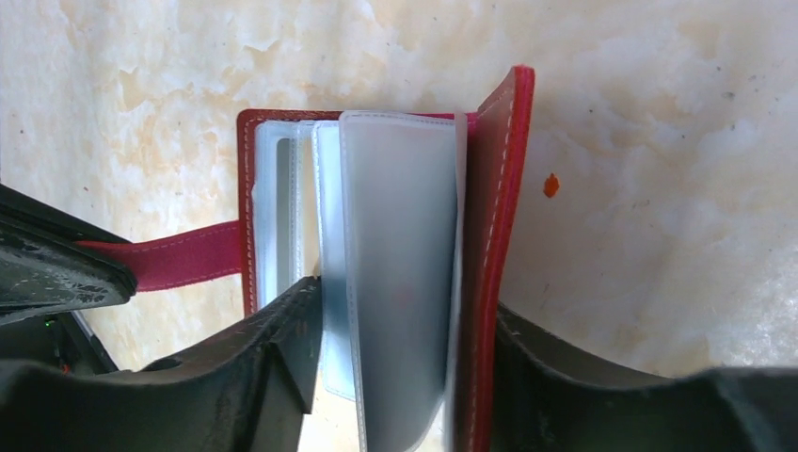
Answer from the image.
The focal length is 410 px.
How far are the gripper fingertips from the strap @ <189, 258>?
0.070 m
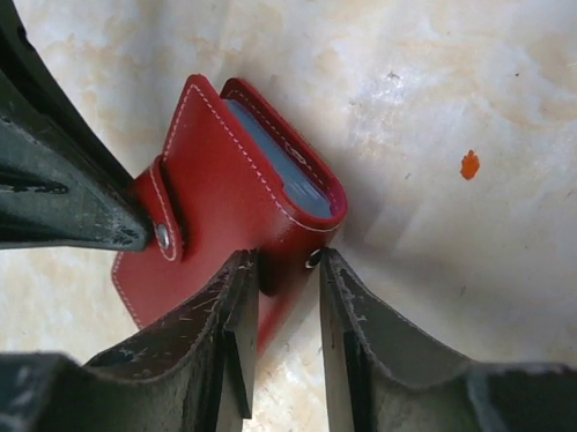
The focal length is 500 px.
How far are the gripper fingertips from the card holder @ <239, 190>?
0.025 m
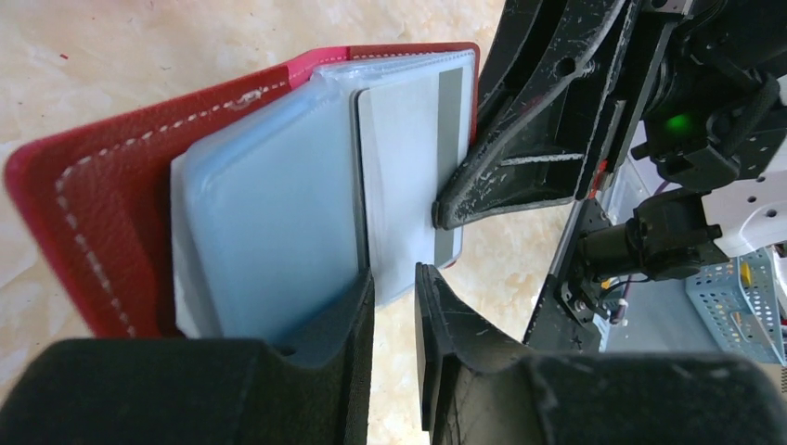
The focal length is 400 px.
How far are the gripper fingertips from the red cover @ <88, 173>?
0.101 m
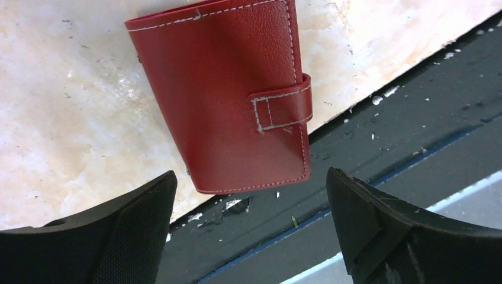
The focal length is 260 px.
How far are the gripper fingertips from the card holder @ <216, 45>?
0.073 m
